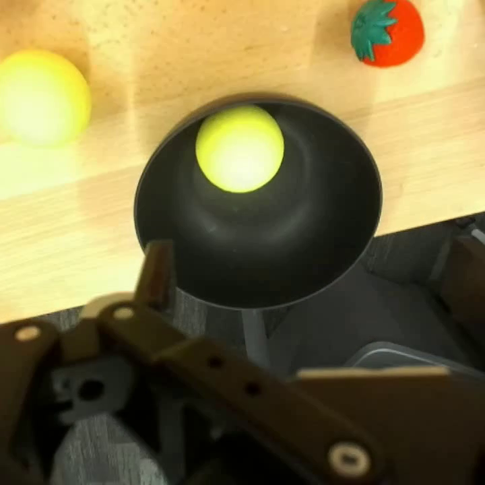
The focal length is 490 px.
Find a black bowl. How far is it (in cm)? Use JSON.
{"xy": [271, 270], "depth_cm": 40.1}
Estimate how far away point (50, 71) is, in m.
0.289
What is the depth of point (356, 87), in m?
0.354
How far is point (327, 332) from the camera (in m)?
1.414
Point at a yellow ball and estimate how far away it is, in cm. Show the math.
Pixel: (240, 149)
Endpoints: (200, 169), (280, 129)
Span in the image = √((280 - 200)² + (169 - 129)²) = 89 px
Real span ≈ 5.9 cm
Distance from the camera = focal length × real span / span in the image = 490 × 5.9 / 89 = 32.5 cm
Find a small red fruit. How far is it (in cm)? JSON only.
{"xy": [401, 35], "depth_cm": 29.3}
